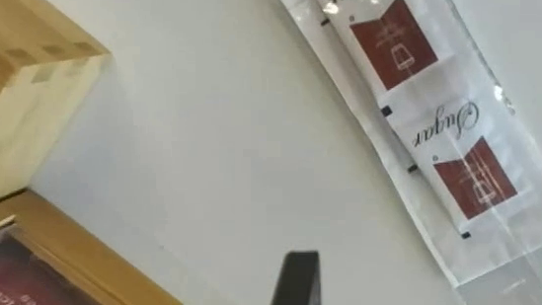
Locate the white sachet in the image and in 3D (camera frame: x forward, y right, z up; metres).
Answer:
[425,103], at (0.255, 0.056, 0.018)

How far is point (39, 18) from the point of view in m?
0.284

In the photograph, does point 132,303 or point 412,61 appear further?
point 132,303

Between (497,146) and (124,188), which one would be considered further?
(124,188)

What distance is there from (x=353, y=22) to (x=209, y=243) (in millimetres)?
107

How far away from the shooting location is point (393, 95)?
0.848 ft

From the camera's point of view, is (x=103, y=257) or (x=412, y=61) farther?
(x=103, y=257)

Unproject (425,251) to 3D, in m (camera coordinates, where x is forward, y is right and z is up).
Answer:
(0.274, 0.060, -0.038)

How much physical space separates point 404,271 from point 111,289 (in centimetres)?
11.5

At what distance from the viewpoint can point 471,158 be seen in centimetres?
25.7

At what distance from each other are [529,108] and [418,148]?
43mm

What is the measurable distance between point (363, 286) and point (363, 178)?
0.045 m

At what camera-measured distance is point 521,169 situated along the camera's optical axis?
0.834 ft

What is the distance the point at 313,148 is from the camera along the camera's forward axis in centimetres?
27.7

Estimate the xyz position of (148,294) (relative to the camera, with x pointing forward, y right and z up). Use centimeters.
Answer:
(30.2, -4.8, -5.8)

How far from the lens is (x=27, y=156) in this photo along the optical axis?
0.973 feet

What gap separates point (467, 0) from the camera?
0.249 metres

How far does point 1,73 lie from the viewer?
246 mm

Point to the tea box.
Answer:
[116,274]
